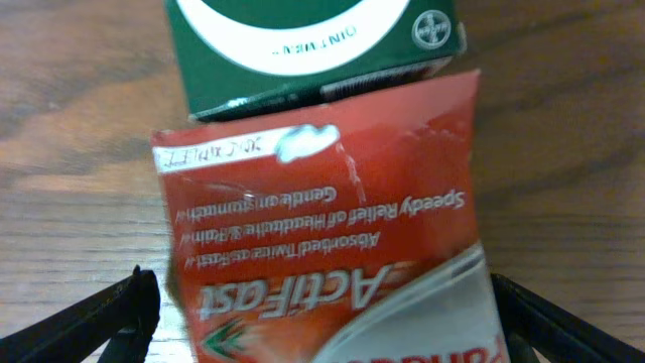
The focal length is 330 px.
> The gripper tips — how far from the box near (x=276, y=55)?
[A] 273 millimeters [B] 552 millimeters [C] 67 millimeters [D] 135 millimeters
C
